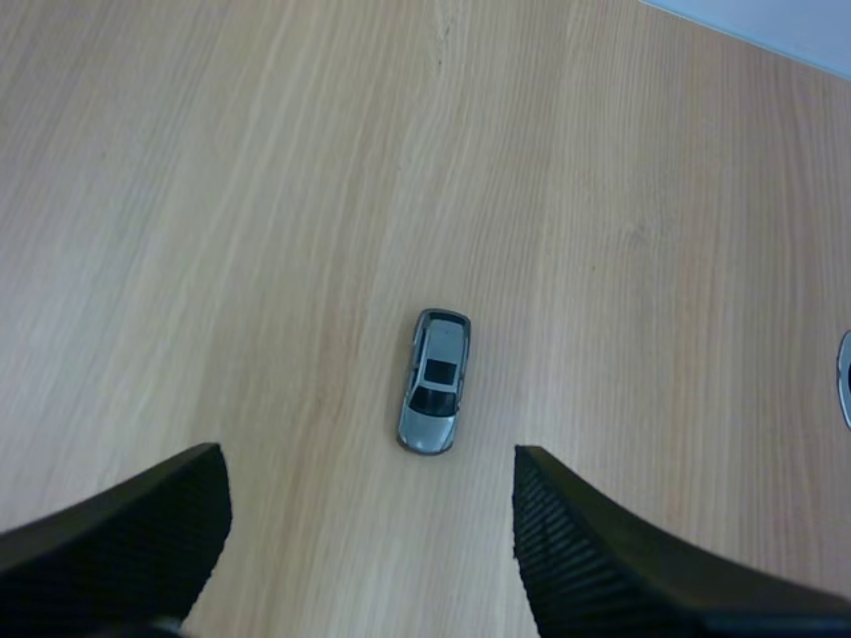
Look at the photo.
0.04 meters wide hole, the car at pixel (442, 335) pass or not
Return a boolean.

true

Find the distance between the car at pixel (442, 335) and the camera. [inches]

Maybe 9.3 inches.

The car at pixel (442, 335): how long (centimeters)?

Around 6.7 centimeters long.

